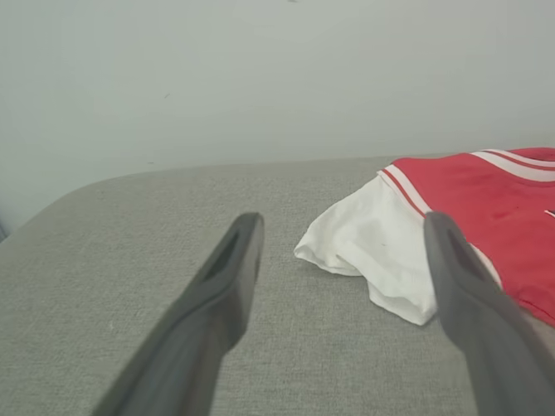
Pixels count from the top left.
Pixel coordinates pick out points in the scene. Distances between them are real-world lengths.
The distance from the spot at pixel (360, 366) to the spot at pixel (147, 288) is 17 cm.
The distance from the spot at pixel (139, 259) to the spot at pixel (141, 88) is 38 cm.
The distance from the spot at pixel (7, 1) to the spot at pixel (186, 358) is 72 cm.
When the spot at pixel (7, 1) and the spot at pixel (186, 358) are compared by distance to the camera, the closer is the spot at pixel (186, 358).
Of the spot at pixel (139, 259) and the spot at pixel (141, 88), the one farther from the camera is the spot at pixel (141, 88).
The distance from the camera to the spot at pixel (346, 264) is 28 cm.
